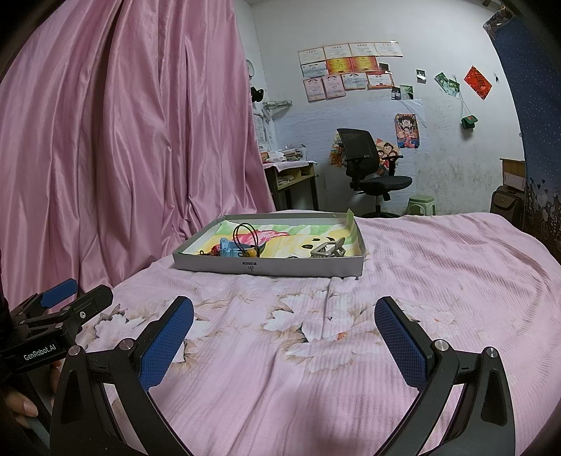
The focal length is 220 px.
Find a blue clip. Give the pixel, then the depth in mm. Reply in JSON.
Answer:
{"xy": [229, 248], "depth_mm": 378}

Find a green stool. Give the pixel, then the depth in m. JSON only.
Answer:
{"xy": [420, 205], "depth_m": 1.674}

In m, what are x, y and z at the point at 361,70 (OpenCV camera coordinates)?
(0.825, -1.731, 1.630)

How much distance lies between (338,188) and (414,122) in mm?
1117

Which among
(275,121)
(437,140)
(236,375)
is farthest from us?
(275,121)

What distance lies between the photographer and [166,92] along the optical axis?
0.754m

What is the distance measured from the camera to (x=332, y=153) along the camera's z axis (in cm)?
207.8

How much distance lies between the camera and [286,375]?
15.9cm

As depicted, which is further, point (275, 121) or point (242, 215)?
point (275, 121)

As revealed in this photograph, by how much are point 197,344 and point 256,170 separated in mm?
1069

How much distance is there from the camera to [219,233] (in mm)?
545

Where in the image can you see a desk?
(290,175)

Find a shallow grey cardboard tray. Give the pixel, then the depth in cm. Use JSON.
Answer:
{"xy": [266, 267], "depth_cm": 34.1}

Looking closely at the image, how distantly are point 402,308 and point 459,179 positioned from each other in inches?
92.06

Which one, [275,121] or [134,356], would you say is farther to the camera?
[275,121]

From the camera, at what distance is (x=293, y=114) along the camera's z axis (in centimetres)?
206.3

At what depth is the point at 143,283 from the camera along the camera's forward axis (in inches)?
12.37

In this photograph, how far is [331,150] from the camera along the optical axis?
6.793ft

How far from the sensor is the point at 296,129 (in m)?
2.113

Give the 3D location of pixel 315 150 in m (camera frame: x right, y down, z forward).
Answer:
(0.352, -0.911, 2.129)

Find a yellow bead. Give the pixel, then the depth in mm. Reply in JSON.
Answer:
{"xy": [252, 252], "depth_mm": 371}

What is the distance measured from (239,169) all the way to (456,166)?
214.1 centimetres
